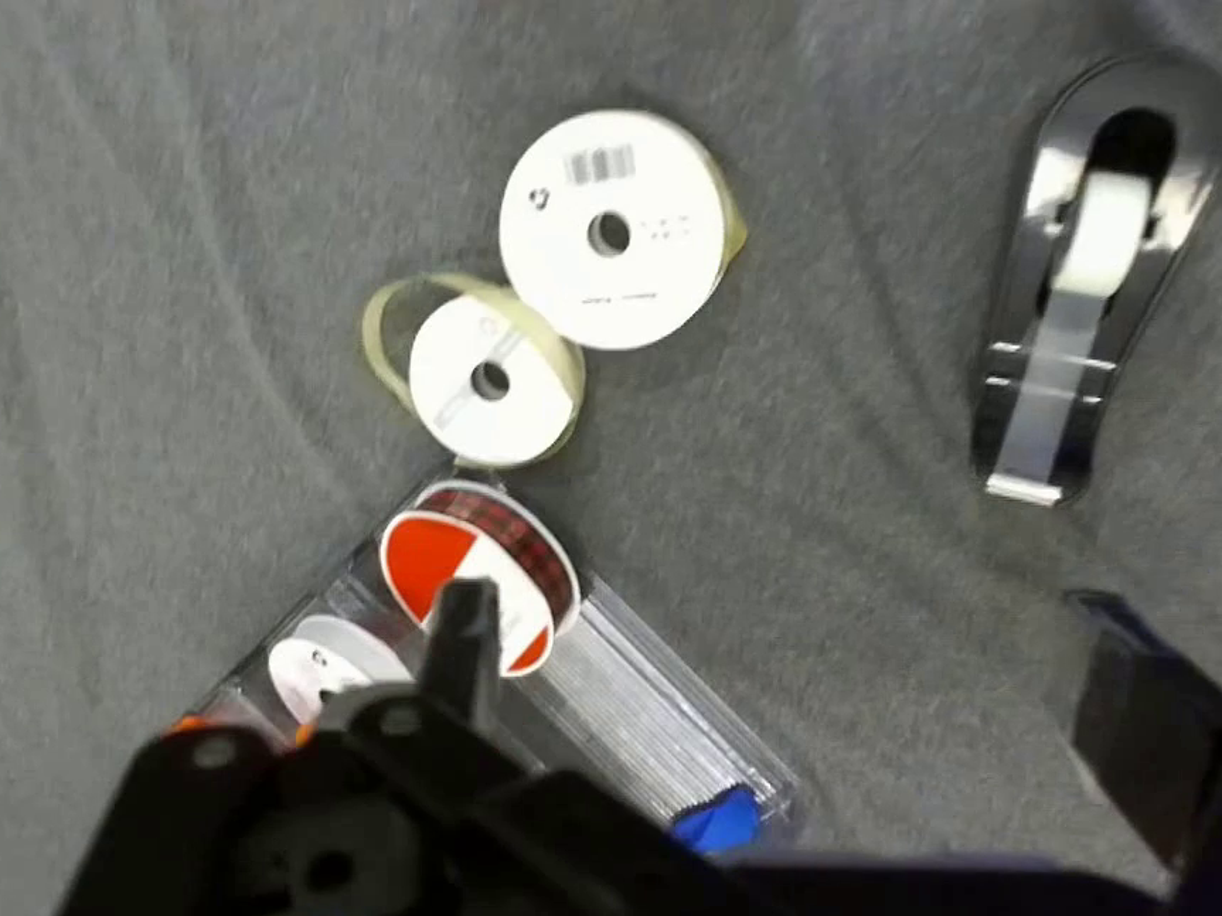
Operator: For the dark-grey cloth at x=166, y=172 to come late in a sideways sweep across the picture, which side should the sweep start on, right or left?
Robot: Right.
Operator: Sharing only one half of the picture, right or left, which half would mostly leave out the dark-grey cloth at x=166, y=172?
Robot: Right.
